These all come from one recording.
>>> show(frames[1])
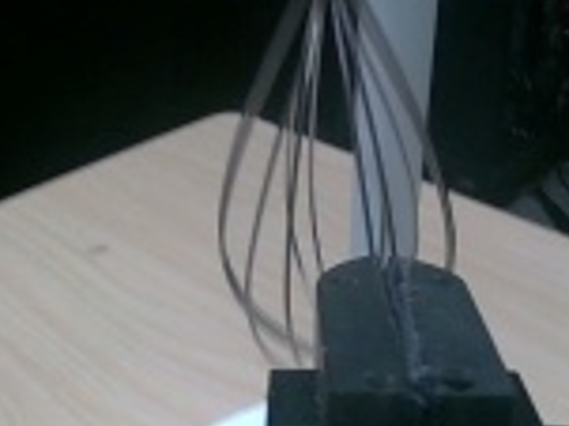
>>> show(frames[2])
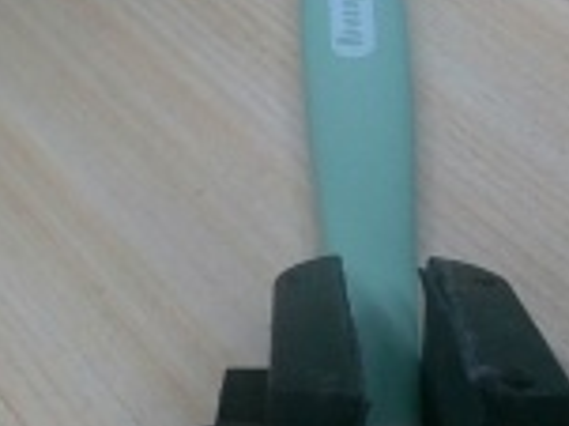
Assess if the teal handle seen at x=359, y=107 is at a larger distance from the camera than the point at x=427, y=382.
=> yes
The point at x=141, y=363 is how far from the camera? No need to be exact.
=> 12 cm
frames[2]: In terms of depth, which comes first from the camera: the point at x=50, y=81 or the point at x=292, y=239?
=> the point at x=292, y=239
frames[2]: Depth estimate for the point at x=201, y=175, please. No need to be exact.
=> 13 cm
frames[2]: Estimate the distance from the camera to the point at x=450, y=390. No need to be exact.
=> 8 cm
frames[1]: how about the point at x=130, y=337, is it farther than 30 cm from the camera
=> yes
